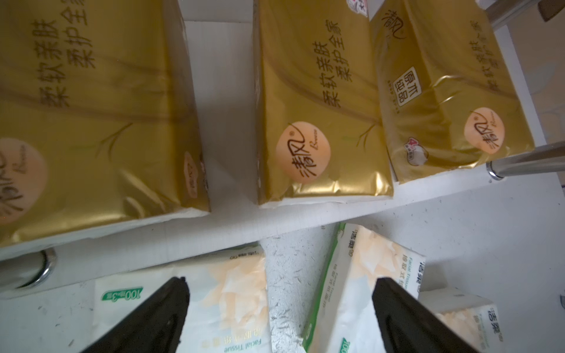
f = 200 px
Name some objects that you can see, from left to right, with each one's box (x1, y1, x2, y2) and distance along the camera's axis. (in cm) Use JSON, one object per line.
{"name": "gold tissue pack", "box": [0, 0, 210, 246], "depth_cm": 8.5}
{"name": "white tissue pack", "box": [93, 246, 272, 353], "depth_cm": 16.2}
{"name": "gold tissue pack", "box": [253, 0, 393, 207], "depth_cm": 11.2}
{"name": "white tissue pack", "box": [302, 223, 425, 353], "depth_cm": 18.6}
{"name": "gold tissue pack", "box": [370, 0, 534, 183], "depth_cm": 14.8}
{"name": "white tissue pack", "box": [419, 288, 505, 353], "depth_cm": 21.7}

